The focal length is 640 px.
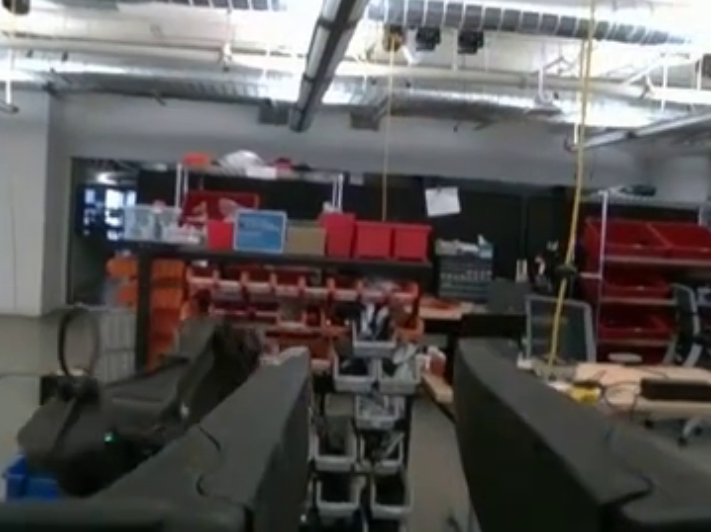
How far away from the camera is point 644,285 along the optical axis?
4.876 meters

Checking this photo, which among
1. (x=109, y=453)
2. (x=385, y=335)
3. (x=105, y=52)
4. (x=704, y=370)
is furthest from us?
(x=105, y=52)

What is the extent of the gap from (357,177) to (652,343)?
8.162 ft

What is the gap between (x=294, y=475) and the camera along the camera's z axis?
8.2cm

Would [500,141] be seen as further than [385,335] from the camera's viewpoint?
Yes

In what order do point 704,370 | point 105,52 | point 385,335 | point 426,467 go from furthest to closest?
point 105,52 > point 426,467 > point 704,370 > point 385,335

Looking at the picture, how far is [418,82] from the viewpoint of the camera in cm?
496.6

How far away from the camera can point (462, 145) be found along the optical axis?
17.407ft

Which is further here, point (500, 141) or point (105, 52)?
point (500, 141)

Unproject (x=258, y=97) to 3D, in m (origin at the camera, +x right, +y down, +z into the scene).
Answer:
(-0.805, -1.390, 5.245)

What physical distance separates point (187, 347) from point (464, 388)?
670mm

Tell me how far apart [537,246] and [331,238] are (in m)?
3.190

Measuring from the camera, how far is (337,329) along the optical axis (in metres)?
2.329

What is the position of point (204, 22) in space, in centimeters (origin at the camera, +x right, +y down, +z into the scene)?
(-109.8, -177.4, 458.6)

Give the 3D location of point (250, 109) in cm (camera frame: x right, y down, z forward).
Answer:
(-90.2, -133.8, 542.9)

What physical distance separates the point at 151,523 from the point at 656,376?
2853 millimetres

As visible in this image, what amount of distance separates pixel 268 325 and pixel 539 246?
10.910 feet

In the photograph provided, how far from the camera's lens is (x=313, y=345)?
232.6 cm

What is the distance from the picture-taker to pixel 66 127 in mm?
5397

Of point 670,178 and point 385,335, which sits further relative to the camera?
point 670,178

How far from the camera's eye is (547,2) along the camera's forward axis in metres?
3.895

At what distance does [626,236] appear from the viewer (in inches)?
192.86
